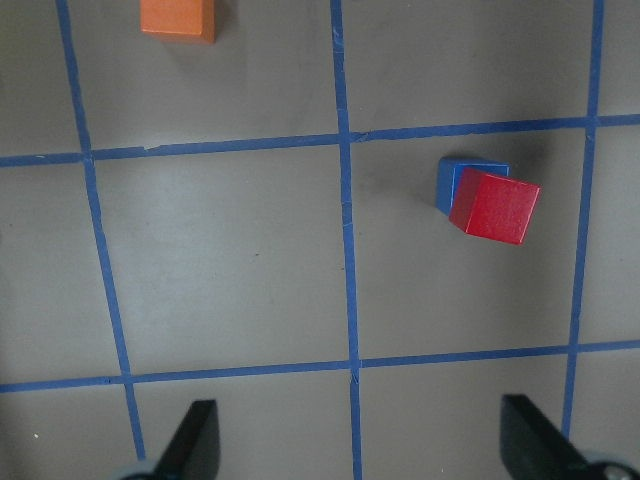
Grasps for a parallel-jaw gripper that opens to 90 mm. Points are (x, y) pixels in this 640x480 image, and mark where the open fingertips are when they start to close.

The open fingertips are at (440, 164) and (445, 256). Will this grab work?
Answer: No

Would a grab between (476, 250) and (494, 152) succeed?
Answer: Yes

